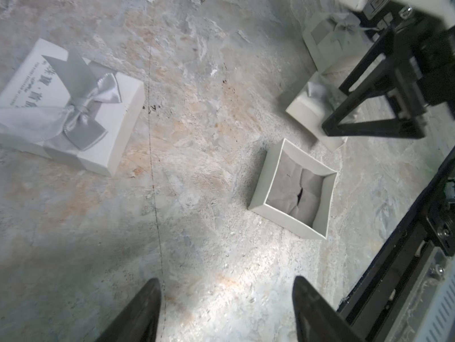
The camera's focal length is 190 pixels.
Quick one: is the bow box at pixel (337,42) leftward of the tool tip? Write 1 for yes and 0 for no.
0
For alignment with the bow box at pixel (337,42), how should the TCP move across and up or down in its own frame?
right by 14.9 centimetres and up by 12.1 centimetres
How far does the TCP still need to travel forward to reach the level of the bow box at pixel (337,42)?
about 24.2 centimetres
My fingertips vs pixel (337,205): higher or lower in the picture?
lower
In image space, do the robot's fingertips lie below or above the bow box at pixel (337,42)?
below
